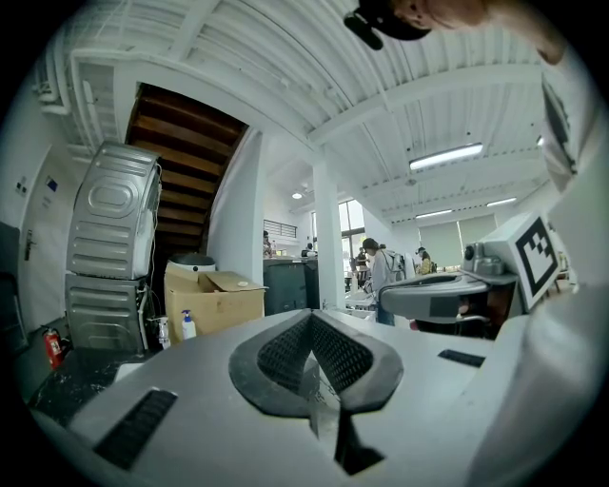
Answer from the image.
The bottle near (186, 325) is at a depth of 0.48 meters.
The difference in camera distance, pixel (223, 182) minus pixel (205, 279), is 1.02 meters.
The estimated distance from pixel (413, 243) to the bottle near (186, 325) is 6.64 meters.
